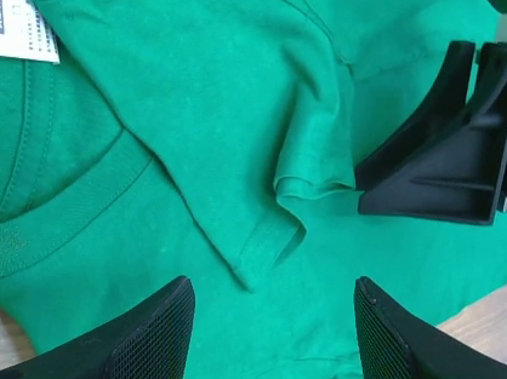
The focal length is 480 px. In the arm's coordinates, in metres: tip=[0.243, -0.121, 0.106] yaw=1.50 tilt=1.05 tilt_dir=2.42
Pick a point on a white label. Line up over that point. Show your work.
White label: pixel (9, 27)
Spot straight below the gripper: (125, 245)
Offset right in the image ≈ -0.044 m
Offset up in the image ≈ 0.085 m
Image right, in the arm's axes = (cos(yaw), sin(yaw)) = (cos(1.50), sin(1.50)) = (0.071, 0.997)
Image up, in the arm's axes = (-sin(yaw), cos(yaw)) = (-0.997, 0.071)
Move = offset right × image right + offset up × image up = -0.044 × (0.071, 0.997) + 0.085 × (-0.997, 0.071) = (-0.088, -0.038) m
Goal = tip + move = (0.243, -0.121) + (-0.088, -0.038) = (0.155, -0.159) m
Length of the move = √((-0.088)² + (-0.038)²) = 0.096 m
Lined up before the move (within 0.02 m)? 0.096 ≥ 0.02, so no
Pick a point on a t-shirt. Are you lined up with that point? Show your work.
T-shirt: pixel (240, 63)
Spot straight below the gripper: (125, 245)
Offset right in the image ≈ 0.071 m
Offset up in the image ≈ 0.090 m
Image right, in the arm's axes = (cos(yaw), sin(yaw)) = (cos(1.50), sin(1.50)) = (0.071, 0.997)
Image up, in the arm's axes = (-sin(yaw), cos(yaw)) = (-0.997, 0.071)
Move = offset right × image right + offset up × image up = 0.071 × (0.071, 0.997) + 0.090 × (-0.997, 0.071) = (-0.085, 0.077) m
Goal = tip + move = (0.243, -0.121) + (-0.085, 0.077) = (0.158, -0.044) m
Length of the move = √((-0.085)² + 0.077²) = 0.115 m
Lined up (within 0.02 m)? 0.115 ≥ 0.02, so no
